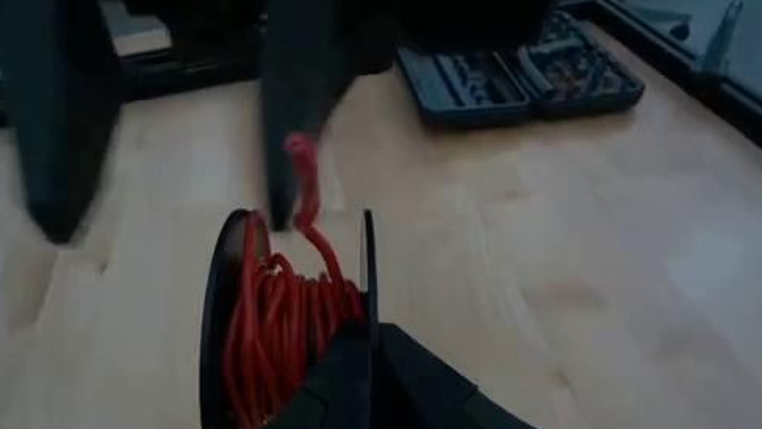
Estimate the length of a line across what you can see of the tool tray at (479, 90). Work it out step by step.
True size ≈ 17.4 cm
Opposite edges: (410, 86), (612, 57)
Apparent size = √((612 − 410)² + (86 − 57)²) = 204 px
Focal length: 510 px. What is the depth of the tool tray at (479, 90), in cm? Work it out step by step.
Depth = focal length × true size / apparent size = 510 × 17.4 / 204 = 43.5 cm
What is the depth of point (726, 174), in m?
0.347
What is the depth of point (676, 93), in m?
0.419
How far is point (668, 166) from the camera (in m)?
0.359
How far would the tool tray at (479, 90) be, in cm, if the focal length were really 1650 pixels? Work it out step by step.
Depth = focal length × true size / apparent size = 1650 × 17.4 / 204 = 140.7 cm
